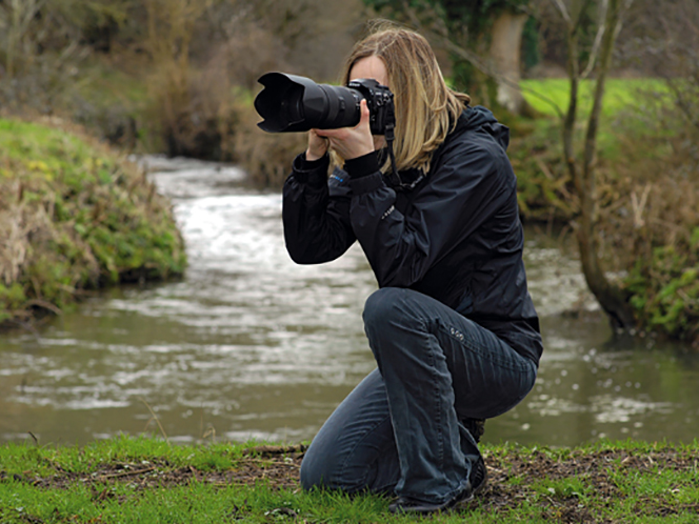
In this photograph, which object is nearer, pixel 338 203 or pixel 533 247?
pixel 338 203

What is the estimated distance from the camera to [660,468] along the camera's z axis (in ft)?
22.9

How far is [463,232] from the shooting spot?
5.76 m

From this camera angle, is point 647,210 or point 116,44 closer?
point 647,210

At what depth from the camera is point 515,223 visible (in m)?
6.01

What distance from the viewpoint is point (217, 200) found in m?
36.9

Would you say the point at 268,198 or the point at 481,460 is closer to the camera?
the point at 481,460

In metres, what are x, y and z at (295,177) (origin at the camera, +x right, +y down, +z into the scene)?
(-0.20, -0.31, 6.37)

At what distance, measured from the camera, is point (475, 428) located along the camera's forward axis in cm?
663

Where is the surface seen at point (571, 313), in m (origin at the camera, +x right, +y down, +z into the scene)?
(2.53, 0.58, 19.92)

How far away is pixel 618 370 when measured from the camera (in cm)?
1580

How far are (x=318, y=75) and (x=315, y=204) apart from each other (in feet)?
174

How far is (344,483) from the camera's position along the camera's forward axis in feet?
20.6

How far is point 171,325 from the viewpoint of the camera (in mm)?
18726

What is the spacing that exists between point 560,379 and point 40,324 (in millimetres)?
5954

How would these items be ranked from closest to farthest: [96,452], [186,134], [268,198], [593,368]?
1. [96,452]
2. [593,368]
3. [268,198]
4. [186,134]

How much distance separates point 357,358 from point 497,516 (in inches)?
417

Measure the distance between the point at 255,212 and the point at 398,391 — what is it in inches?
1161

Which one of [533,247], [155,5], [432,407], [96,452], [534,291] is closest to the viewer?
[432,407]

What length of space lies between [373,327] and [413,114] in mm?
777

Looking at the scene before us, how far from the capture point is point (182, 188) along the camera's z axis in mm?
39547

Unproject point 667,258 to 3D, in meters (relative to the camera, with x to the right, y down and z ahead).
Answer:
(3.26, -0.04, 17.84)

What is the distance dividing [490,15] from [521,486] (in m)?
31.0
